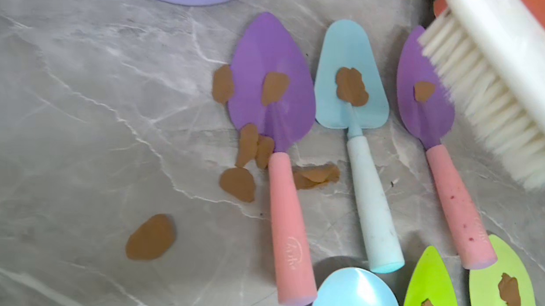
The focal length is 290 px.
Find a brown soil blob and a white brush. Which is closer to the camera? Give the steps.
Brown soil blob: at (351, 86), depth ~ 26.3 cm
White brush: at (519, 81), depth ~ 10.6 cm
Compare the depths: 10.6 < 26.3
Closer to the camera: white brush
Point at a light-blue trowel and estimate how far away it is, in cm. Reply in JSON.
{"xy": [336, 294], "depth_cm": 21.3}
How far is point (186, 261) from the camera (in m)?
0.202
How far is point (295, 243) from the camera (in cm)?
19.2
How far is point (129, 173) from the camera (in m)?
0.204
